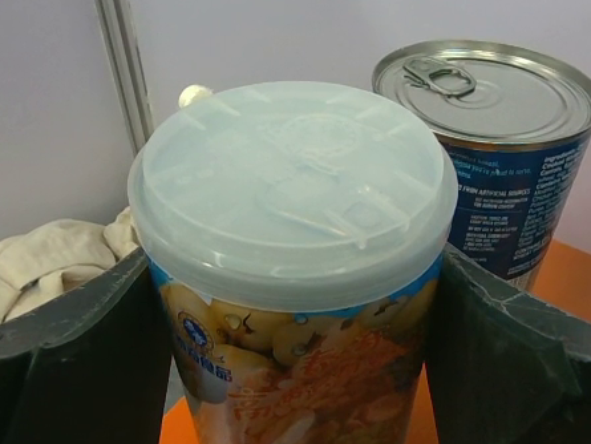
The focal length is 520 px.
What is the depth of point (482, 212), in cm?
18.4
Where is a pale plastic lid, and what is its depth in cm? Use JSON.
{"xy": [283, 197], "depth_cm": 9.4}
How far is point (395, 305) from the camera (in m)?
0.10
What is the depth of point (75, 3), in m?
0.66
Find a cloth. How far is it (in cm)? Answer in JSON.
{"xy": [29, 270], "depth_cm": 57.4}
